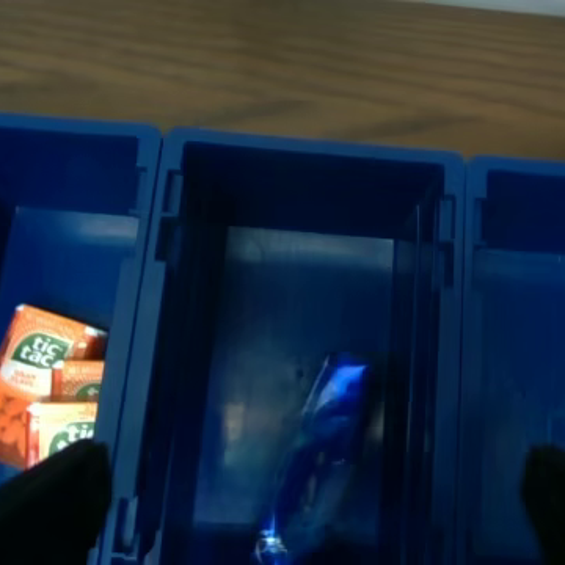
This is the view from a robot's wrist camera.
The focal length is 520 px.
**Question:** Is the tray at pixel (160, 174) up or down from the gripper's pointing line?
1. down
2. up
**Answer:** 2

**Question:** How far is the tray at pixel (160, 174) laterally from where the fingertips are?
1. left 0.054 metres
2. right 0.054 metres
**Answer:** 1

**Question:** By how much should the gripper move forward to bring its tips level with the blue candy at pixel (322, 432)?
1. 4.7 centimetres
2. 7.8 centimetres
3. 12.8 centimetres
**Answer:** 2

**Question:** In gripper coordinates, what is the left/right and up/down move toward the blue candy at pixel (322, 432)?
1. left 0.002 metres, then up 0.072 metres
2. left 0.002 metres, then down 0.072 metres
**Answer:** 2

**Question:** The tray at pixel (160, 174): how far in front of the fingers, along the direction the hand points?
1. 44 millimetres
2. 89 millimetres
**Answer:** 2

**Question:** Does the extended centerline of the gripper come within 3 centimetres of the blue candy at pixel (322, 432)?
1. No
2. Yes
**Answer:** 1

